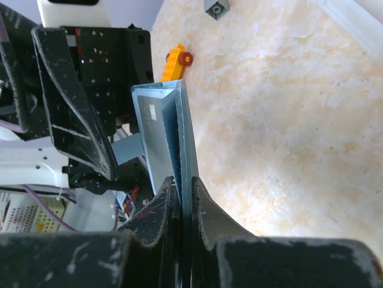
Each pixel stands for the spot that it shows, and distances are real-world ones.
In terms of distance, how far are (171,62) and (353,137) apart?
14.07 inches

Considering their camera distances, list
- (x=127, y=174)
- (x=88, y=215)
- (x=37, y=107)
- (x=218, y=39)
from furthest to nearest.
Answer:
(x=88, y=215) → (x=127, y=174) → (x=218, y=39) → (x=37, y=107)

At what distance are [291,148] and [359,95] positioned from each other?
90mm

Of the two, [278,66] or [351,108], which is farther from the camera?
[278,66]

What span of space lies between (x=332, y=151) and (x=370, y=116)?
0.165ft

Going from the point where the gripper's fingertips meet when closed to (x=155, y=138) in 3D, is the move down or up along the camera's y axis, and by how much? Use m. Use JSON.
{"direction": "up", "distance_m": 0.026}

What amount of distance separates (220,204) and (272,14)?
292 mm

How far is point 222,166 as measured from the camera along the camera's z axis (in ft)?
1.28

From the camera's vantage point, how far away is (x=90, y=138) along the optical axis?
0.20m

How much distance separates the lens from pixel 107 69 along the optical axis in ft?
0.76

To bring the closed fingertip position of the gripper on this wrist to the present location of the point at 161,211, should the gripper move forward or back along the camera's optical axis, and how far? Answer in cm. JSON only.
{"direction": "back", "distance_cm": 5.8}

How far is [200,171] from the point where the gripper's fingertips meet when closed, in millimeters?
277

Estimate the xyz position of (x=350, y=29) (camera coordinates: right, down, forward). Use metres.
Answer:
(0.160, -0.115, 0.257)

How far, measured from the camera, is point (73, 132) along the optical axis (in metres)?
0.22

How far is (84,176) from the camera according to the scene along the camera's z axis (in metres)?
0.46

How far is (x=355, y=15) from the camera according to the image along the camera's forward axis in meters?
0.25

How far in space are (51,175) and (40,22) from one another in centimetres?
38.5

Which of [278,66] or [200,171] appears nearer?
[278,66]

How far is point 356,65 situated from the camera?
0.910 ft

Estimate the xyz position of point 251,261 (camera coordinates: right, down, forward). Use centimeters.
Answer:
(0.7, 1.4, 3.2)

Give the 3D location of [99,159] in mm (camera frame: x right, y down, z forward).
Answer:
(-70, 12, 195)

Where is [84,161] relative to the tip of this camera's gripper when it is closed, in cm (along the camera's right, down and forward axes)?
(-8.4, -0.7, 6.4)

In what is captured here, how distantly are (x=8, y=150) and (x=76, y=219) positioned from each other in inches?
15.96

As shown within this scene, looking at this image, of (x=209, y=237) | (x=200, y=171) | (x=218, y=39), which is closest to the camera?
(x=209, y=237)

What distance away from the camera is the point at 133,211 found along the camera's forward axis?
0.55 metres

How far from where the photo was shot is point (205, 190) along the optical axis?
0.379 ft

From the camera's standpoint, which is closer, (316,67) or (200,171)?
(316,67)
